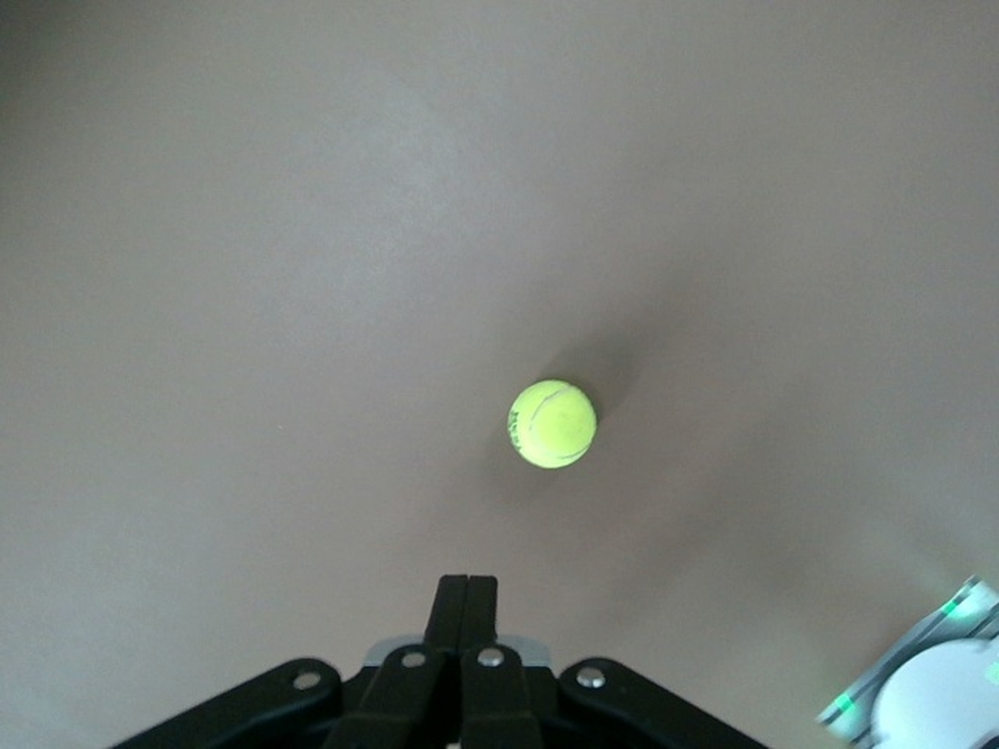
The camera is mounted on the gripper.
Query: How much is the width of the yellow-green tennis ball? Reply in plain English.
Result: 6.3 centimeters, roughly.
